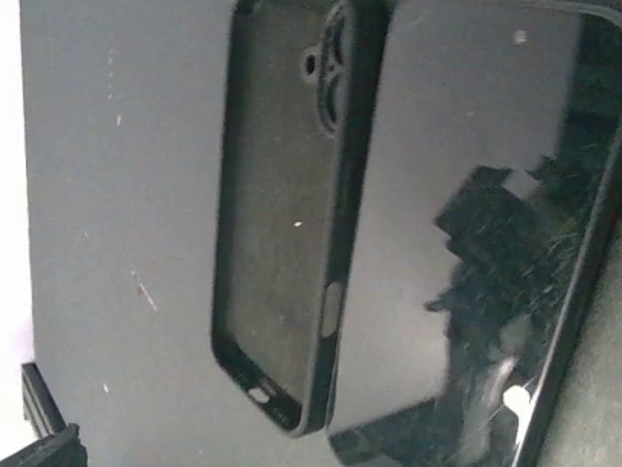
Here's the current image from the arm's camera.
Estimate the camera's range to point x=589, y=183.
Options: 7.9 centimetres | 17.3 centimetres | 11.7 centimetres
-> 11.7 centimetres
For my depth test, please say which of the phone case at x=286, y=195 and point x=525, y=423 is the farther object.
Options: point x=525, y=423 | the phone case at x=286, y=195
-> the phone case at x=286, y=195
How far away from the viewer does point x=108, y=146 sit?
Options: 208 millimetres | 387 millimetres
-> 387 millimetres
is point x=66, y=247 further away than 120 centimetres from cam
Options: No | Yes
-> No
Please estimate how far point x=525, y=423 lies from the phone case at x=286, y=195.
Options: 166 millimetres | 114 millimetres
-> 114 millimetres
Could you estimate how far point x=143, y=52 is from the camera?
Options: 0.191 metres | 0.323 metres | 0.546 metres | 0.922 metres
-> 0.323 metres
